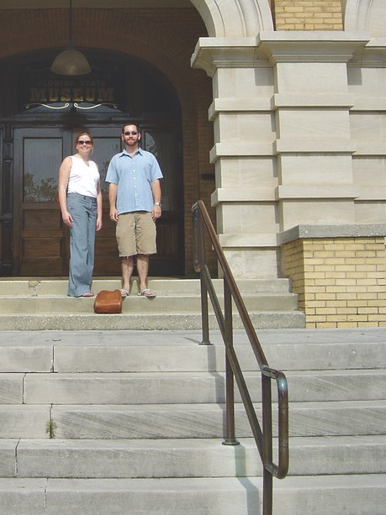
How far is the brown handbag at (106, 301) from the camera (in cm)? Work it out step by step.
Opposite edges: (93, 301), (122, 301)
Real size: about 26.4 cm
Size in pixels = 122 - 93 = 29 px
Focal length: about 890 px
Distance from the camera = focal length * real size / size in pixels = 890 * 26.4 / 29 = 810.2 cm
